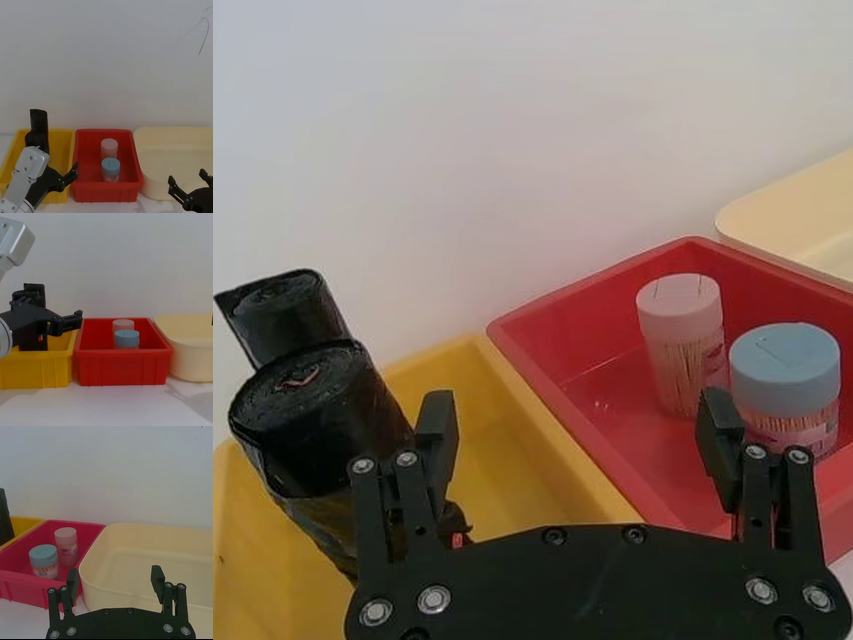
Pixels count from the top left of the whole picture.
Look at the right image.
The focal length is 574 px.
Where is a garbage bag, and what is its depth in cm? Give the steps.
Position in the image: (312, 435)
Endpoints: (271, 495), (402, 415)
Apparent span = √((402 - 271)² + (495 - 415)²) = 153 px
True span ≈ 5.0 cm
Distance = focal length · true span / apparent span = 574 · 5.0 / 153 = 18.8 cm
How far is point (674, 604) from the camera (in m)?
0.10
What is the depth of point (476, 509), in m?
0.35
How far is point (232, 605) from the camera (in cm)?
25.8
